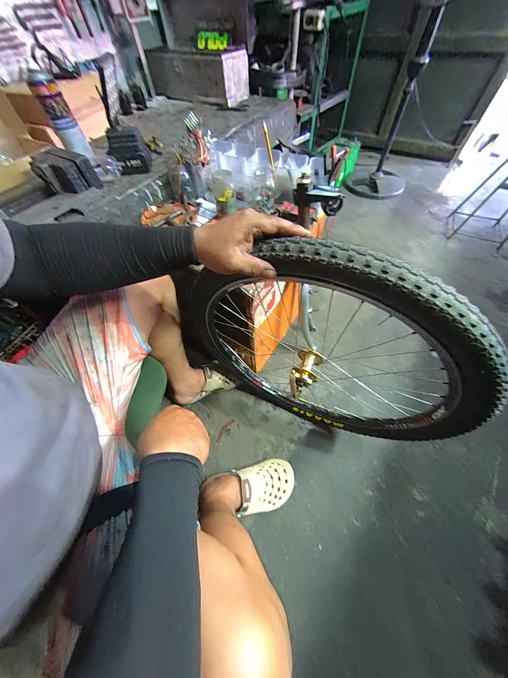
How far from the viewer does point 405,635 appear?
52.7 cm

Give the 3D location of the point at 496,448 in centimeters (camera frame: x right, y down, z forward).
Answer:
(80.8, 36.3, 73.2)

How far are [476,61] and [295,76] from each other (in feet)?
4.371

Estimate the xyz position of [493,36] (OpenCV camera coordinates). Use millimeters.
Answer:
(1364, -1720, 1254)

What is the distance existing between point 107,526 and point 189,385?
46.8 centimetres

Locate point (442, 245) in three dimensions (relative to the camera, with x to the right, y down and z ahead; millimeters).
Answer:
(1076, -534, 1254)

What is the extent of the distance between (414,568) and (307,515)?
293 millimetres

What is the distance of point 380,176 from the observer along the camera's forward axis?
1.582 m

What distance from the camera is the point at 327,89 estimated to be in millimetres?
1525

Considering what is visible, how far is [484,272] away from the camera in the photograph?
3.792 feet

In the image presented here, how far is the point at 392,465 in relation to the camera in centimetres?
71.1

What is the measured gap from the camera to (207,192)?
703mm

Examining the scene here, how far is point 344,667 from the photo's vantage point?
0.503 m

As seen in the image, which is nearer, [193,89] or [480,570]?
[480,570]

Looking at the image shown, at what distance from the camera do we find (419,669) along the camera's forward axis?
1.637ft

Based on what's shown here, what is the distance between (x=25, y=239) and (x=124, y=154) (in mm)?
542

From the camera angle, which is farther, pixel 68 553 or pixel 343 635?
pixel 343 635

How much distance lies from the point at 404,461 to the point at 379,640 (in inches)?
16.60

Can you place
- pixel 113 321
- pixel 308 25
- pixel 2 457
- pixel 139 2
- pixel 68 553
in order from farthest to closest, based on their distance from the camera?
1. pixel 308 25
2. pixel 139 2
3. pixel 113 321
4. pixel 68 553
5. pixel 2 457

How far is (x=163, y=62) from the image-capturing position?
1.027 metres

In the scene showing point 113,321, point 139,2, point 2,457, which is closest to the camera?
point 2,457

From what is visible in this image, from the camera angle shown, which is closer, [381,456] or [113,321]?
[113,321]

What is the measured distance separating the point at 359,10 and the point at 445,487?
2.370 meters
